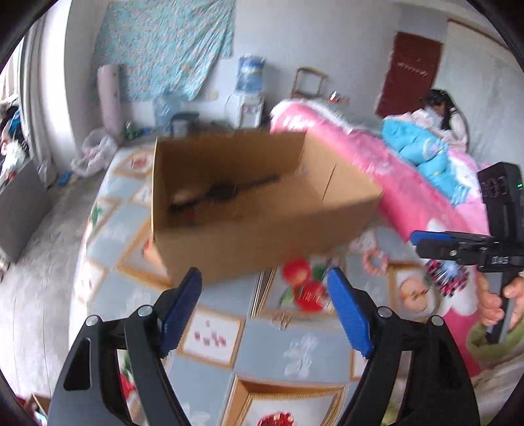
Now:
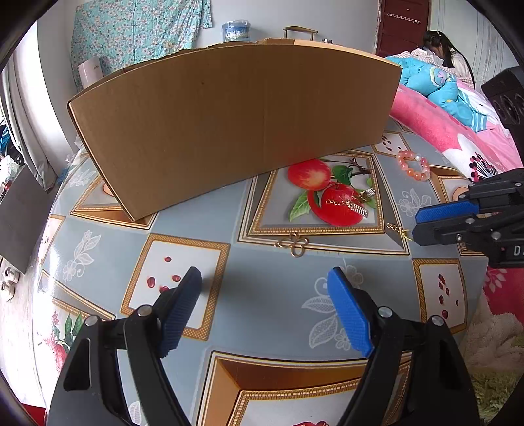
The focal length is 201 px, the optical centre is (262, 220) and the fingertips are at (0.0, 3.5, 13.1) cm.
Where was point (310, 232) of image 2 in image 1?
[292, 315]
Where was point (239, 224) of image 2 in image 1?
[251, 307]
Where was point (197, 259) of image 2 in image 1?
[226, 326]
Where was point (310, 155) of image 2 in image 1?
[301, 254]
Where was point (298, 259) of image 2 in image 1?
[283, 330]
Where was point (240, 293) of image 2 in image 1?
[251, 346]
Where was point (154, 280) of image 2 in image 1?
[199, 335]
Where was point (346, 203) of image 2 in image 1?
[316, 295]
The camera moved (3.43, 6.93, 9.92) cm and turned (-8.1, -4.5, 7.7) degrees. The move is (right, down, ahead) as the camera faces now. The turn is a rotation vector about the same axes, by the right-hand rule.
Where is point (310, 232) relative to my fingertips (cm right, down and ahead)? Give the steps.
In image 1: (292, 315)
Lens distortion: too large to triangulate
Estimated depth ≈ 14.2 cm
Right of the camera = (x - centre x) * depth / focal length = (310 - 262) * 14.2 / 201 = 3.4 cm
Down from the camera = (y - centre y) * depth / focal length = (232 - 220) * 14.2 / 201 = 0.8 cm
From the fingertips = (right, down, depth) - fingertips = (3.4, 0.8, 14.2) - (0.0, 3.5, 13.1) = (3.4, -2.7, 1.1) cm
Between the fingers? no
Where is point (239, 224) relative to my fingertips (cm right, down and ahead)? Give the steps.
In image 1: (251, 307)
Lens distortion: too large to triangulate
Estimated depth ≈ 14.7 cm
Right of the camera = (x - centre x) * depth / focal length = (239 - 262) * 14.7 / 201 = -1.7 cm
Down from the camera = (y - centre y) * depth / focal length = (224 - 220) * 14.7 / 201 = 0.3 cm
From the fingertips = (right, down, depth) - fingertips = (-1.7, 0.3, 14.7) - (0.0, 3.5, 13.1) = (-1.7, -3.2, 1.6) cm
Between the fingers? no
